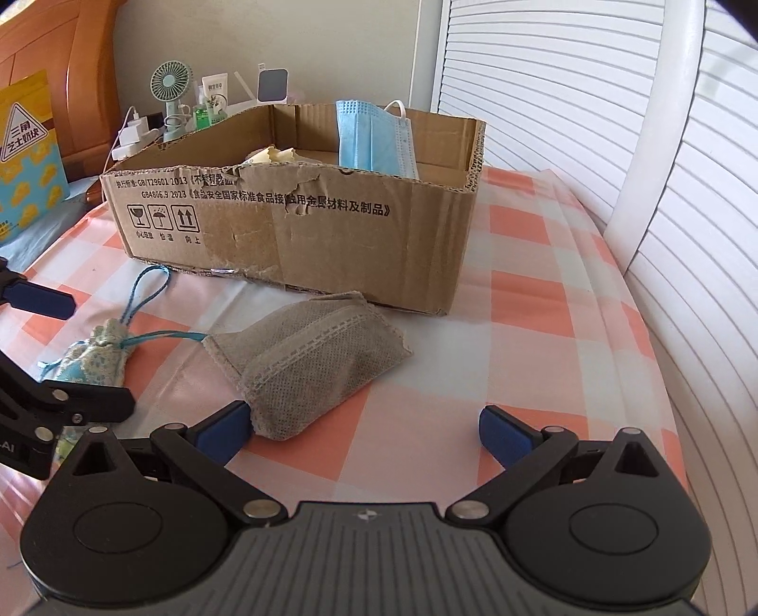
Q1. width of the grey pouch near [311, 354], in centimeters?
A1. 5.4

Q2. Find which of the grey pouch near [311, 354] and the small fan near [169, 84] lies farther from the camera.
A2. small fan

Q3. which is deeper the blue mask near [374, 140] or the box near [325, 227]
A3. blue mask

